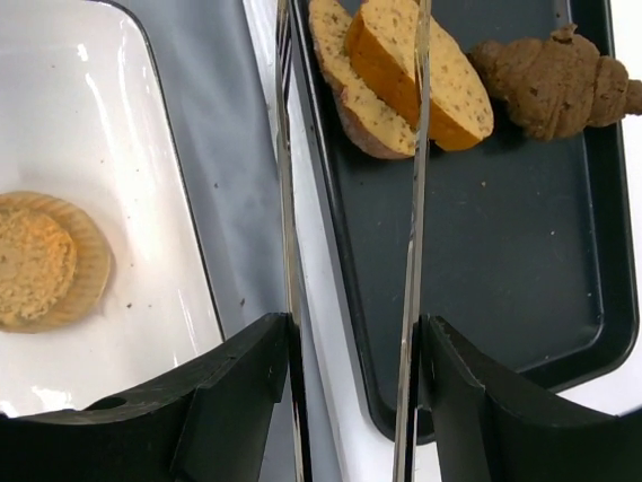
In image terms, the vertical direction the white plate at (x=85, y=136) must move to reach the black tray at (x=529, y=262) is down.
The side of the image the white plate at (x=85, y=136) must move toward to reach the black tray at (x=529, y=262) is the right.
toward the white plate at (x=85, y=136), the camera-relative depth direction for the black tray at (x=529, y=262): closer
